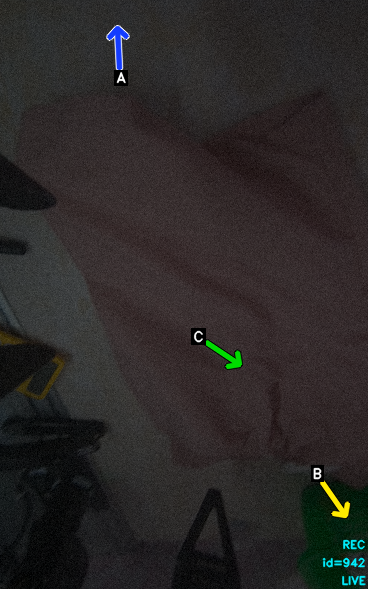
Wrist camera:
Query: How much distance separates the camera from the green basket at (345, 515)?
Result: 0.421m
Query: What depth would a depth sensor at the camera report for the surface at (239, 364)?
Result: 0.349m
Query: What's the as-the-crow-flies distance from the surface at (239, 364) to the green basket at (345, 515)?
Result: 0.311m
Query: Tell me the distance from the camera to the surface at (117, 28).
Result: 0.186m
